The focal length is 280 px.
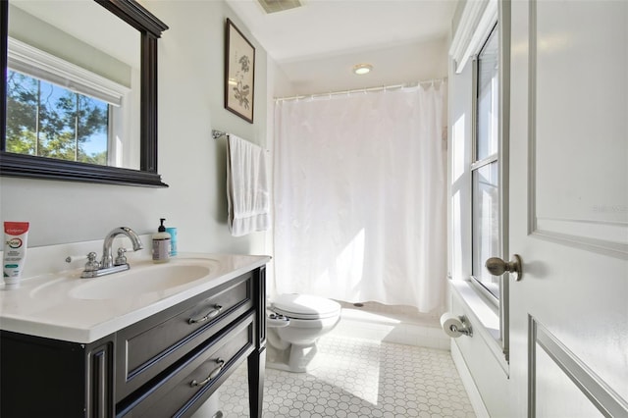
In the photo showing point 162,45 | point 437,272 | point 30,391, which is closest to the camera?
point 30,391

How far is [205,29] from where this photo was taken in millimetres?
1539

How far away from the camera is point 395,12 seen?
71.7 inches

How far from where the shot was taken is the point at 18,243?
0.71 meters

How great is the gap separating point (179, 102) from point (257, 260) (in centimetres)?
88

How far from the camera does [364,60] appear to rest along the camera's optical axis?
2.33m

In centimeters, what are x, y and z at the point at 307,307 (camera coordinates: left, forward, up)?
(4, 173, -61)

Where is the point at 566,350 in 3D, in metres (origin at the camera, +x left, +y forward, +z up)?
(-0.42, 0.46, -0.23)

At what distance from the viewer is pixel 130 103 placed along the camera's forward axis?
1.10 m

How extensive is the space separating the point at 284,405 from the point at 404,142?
1.87 metres

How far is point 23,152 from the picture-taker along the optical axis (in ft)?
2.57

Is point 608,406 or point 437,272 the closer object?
point 608,406

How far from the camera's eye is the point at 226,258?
1135mm

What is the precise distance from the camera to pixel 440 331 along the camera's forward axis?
6.63 feet

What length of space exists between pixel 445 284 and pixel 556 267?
1.73 meters

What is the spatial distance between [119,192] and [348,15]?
1741 millimetres

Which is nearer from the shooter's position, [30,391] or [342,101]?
[30,391]

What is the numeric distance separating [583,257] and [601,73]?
27 cm

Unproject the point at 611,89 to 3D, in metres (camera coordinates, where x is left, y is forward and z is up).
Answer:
(-0.40, 0.38, 0.16)

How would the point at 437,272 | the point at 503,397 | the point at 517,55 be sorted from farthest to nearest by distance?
the point at 437,272 > the point at 503,397 > the point at 517,55

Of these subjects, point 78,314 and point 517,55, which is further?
point 517,55

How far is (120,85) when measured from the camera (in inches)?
42.1

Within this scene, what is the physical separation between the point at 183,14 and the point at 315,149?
4.15 feet
